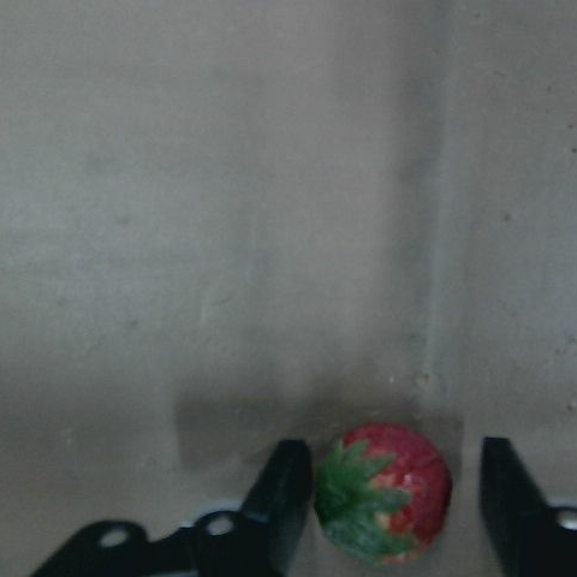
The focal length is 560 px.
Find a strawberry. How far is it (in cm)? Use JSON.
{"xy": [384, 483], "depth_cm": 13.3}
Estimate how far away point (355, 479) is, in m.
0.134
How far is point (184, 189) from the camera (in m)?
0.125
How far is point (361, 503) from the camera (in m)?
0.133
